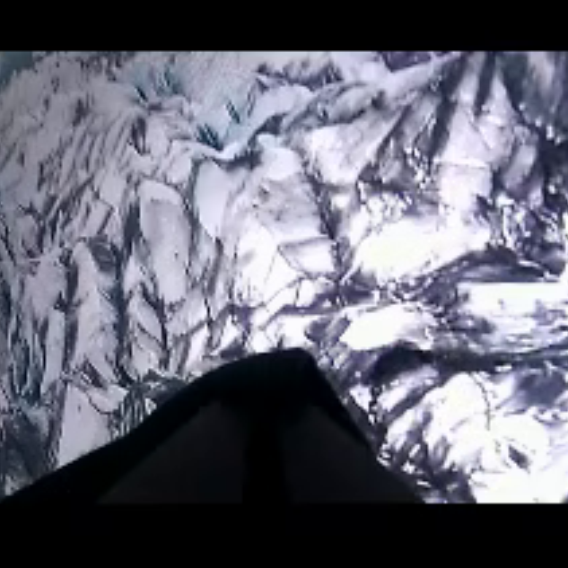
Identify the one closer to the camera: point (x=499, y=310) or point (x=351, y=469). point (x=351, y=469)
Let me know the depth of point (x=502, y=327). 23.6 centimetres
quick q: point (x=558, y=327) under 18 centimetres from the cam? no
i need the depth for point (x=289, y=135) 27.5 centimetres
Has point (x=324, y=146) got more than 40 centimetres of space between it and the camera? no
